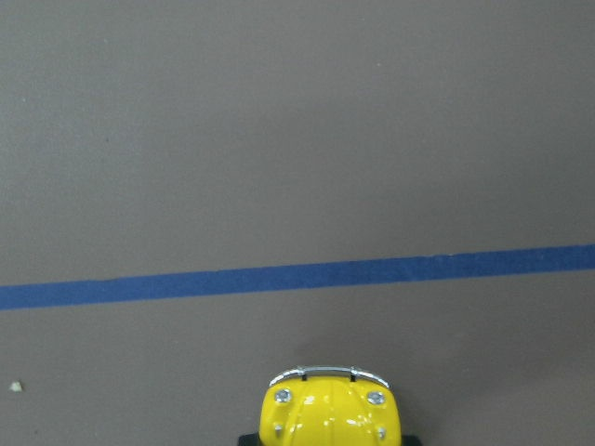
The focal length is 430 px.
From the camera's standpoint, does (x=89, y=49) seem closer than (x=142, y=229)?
No

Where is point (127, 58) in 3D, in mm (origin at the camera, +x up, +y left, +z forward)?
(80, 81, 206)

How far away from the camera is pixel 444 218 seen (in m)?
0.184

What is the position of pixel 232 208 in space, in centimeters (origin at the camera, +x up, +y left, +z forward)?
(0.7, 2.8, 18.9)

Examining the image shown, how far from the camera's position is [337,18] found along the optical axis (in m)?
0.207

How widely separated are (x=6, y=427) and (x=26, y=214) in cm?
8.9

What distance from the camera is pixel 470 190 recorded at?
0.186 meters

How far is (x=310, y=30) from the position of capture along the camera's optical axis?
0.206 metres

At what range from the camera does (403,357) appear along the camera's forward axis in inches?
6.81

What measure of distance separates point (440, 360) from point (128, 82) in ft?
0.609

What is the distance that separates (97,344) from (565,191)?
0.208m

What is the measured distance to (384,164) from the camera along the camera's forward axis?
0.624 feet

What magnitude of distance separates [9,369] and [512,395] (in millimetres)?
204

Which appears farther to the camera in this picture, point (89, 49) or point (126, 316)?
point (89, 49)

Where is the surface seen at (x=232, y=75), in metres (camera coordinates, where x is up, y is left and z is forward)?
(0.070, 0.030, 0.202)

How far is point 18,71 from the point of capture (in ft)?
0.680

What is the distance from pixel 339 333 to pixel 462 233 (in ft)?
0.218

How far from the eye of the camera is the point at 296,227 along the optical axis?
0.609 feet

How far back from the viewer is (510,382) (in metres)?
0.170

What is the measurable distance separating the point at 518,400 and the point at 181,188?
16.3cm
